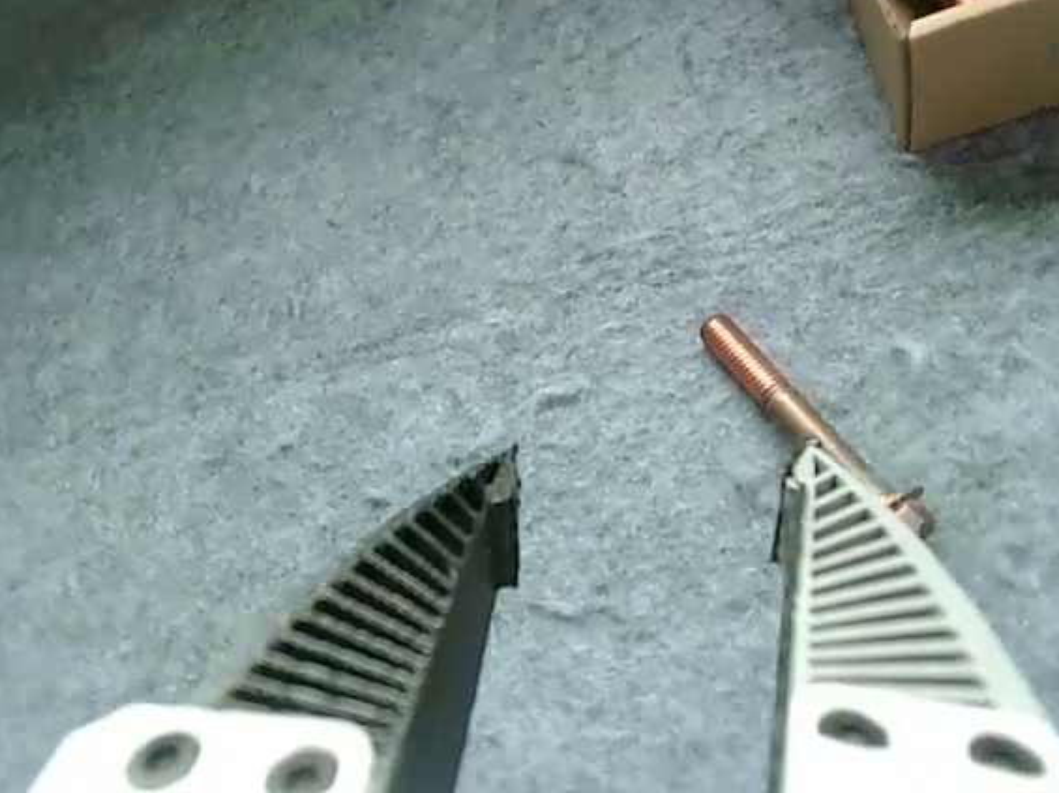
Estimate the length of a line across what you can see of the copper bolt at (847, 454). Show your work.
True size ≈ 7.4 cm
Endpoints: (702, 324), (931, 530)
Apparent size = √((931 - 702)² + (530 - 324)²) = 308 px
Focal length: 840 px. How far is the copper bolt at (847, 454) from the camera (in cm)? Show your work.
Distance from the camera = focal length × true size / apparent size = 840 × 7.4 / 308 = 20.2 cm
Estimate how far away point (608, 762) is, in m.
0.21
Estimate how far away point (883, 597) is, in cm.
9.3
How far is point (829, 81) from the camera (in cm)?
24.3
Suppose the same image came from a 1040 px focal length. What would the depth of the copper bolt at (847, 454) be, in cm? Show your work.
Distance from the camera = focal length × true size / apparent size = 1040 × 7.4 / 308 = 25.0 cm
